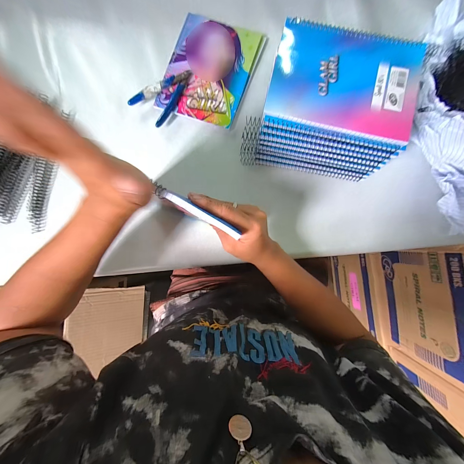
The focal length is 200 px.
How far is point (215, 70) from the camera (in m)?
0.36
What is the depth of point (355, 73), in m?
0.28
